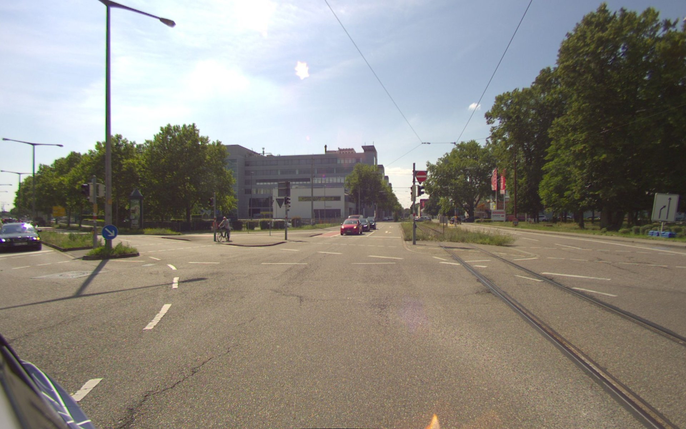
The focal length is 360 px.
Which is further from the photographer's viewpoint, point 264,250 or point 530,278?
point 264,250

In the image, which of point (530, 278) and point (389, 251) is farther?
point (389, 251)

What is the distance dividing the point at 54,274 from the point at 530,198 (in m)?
65.6

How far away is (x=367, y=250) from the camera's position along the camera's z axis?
16.8 m

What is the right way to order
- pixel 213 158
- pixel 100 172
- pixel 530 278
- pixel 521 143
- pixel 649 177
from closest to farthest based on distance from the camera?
pixel 530 278, pixel 649 177, pixel 100 172, pixel 213 158, pixel 521 143

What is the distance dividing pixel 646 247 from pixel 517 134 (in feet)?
142

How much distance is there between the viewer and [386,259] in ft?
41.7

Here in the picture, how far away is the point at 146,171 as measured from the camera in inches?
2002

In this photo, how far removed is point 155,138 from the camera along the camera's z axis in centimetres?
5585

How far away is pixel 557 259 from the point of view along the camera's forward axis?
1261 centimetres

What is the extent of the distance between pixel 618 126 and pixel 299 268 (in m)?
37.2

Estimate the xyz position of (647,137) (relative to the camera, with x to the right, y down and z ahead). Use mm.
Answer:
(27138, -6468, 31167)

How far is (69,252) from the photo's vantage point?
57.2ft

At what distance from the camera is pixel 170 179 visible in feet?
176

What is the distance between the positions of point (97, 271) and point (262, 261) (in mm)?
4893

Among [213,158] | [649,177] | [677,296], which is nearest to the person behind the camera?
[677,296]

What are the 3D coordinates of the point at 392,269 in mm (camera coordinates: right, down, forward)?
(1594, 1574, 10284)

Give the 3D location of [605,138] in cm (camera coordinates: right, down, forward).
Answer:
(2689, -725, 3582)

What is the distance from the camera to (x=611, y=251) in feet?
49.8

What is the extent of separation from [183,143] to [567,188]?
5124 centimetres

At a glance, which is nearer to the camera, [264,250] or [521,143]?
[264,250]

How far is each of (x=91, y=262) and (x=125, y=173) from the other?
1557 inches

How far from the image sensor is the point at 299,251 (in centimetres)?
1673
